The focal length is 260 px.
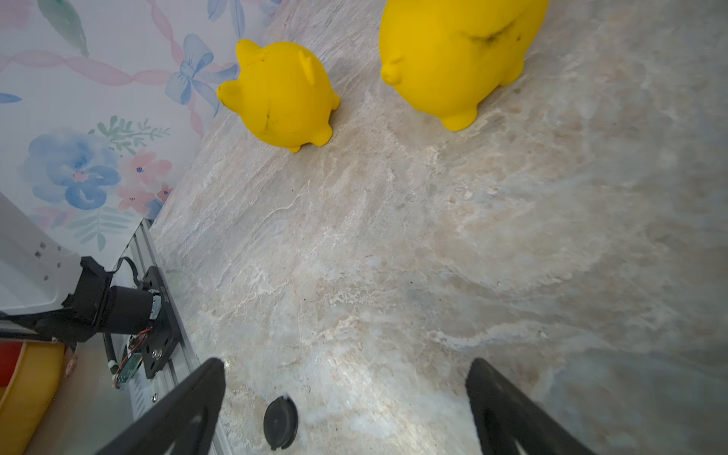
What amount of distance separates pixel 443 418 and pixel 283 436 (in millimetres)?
130

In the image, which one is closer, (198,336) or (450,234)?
(450,234)

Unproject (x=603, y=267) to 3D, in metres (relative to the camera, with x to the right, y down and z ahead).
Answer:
(0.145, 0.021, 0.144)

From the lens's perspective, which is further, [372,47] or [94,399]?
[94,399]

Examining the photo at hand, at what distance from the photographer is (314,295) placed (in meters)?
0.25

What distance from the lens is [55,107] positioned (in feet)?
1.53

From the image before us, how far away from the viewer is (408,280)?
204 millimetres

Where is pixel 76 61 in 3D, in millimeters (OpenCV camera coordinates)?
(-493, -281, 461)

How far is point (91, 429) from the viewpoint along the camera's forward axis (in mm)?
399

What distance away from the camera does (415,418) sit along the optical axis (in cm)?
17.0

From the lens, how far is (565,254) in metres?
0.16

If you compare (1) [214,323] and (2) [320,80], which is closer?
(2) [320,80]

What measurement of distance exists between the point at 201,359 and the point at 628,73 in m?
0.46

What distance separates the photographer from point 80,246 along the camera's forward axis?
567 mm

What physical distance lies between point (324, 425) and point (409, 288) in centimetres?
12.0

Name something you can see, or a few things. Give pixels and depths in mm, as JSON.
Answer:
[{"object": "small black round plug", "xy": [281, 422], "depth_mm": 214}]

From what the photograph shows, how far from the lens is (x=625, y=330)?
13.2 centimetres

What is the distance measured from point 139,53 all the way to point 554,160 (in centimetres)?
72.0
